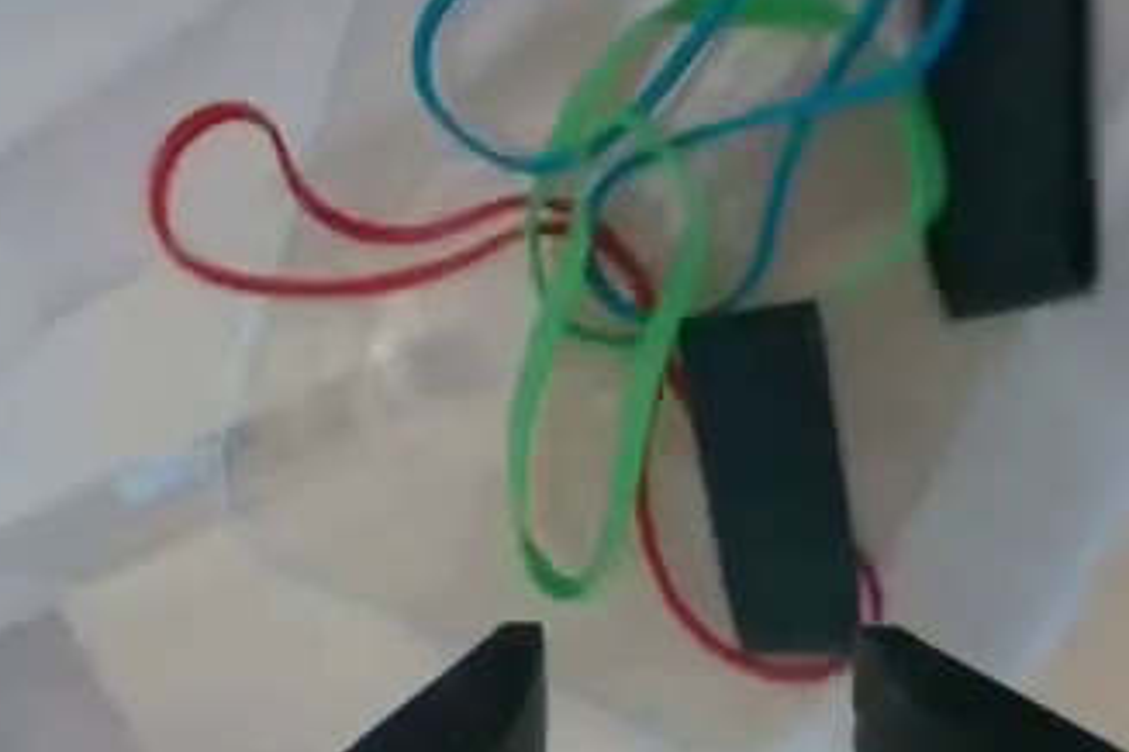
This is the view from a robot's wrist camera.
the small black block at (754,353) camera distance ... 15.4 cm
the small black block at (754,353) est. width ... 2.0 cm
